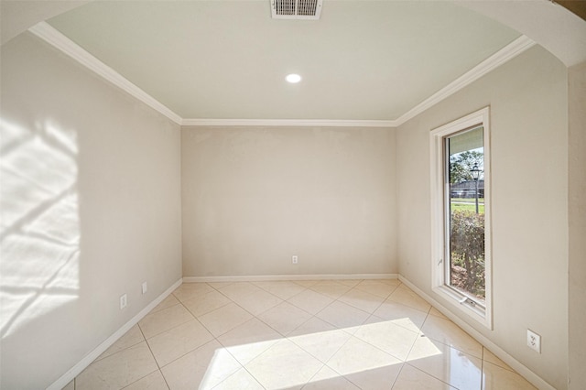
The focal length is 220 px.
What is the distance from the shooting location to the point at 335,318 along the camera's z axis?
8.04ft

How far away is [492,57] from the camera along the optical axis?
1771mm

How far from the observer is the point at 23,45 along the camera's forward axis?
1369 millimetres

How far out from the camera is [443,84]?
7.37 feet

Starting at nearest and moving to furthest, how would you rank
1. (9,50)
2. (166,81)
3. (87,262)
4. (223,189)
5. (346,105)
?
(9,50) → (87,262) → (166,81) → (346,105) → (223,189)

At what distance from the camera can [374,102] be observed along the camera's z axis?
8.91ft

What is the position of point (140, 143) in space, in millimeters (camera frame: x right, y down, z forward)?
(-1691, -574, 2447)

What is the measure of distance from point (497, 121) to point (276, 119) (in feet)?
8.24

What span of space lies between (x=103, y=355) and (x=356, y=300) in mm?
2610

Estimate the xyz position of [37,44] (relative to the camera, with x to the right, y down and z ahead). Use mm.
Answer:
(-1676, -990, 1450)

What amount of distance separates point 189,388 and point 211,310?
107 centimetres

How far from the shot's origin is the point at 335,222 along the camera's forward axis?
3475 mm

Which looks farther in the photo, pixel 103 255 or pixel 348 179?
pixel 348 179

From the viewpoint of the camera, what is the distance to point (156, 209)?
273cm

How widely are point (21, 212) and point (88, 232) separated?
19.6 inches

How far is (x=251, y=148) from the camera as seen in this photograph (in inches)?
134

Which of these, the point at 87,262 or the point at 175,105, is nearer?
the point at 87,262

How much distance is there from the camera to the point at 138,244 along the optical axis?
2.42m

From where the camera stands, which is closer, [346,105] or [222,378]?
[222,378]

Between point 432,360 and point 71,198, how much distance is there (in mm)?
3117

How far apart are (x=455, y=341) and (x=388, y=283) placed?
4.25 ft

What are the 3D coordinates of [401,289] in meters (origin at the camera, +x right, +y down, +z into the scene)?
(1.54, 1.34, 3.12)

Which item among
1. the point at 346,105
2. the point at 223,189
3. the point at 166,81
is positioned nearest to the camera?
the point at 166,81
